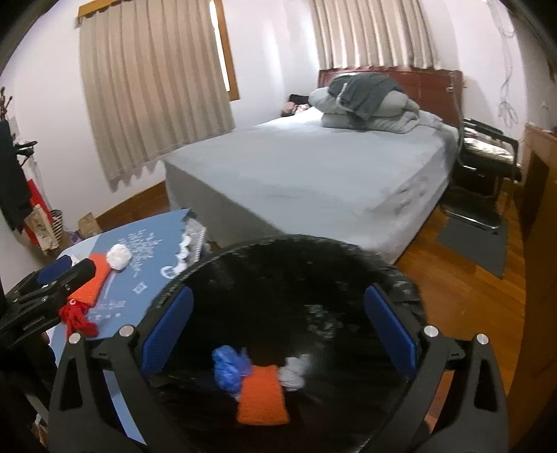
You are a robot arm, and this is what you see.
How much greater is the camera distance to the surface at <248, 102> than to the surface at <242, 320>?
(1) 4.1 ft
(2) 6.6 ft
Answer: 2
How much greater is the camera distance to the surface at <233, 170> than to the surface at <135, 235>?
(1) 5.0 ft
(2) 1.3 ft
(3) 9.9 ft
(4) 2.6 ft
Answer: 2
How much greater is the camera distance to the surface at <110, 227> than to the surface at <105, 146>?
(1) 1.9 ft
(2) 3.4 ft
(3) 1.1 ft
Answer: 3
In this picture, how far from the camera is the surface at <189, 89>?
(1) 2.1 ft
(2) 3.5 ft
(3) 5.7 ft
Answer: 3
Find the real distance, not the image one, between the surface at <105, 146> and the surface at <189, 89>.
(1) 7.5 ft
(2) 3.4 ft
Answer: 2
